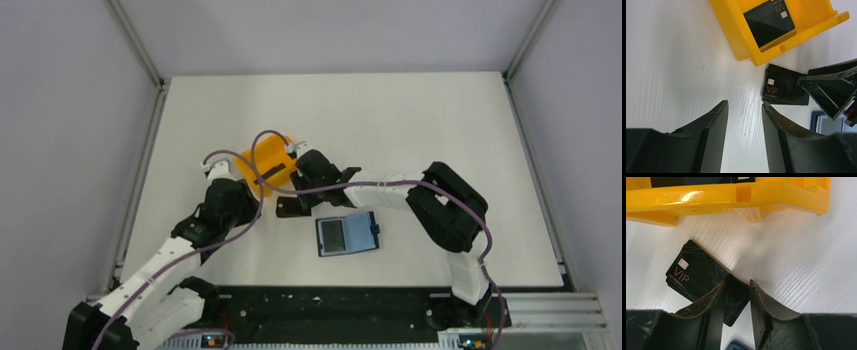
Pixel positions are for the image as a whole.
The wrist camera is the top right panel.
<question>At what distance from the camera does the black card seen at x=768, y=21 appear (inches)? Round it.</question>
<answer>9 in</answer>
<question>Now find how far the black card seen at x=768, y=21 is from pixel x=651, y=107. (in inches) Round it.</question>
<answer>8 in</answer>
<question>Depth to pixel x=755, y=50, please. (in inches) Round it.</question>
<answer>5 in</answer>
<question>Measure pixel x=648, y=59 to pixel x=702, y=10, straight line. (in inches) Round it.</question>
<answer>4 in</answer>
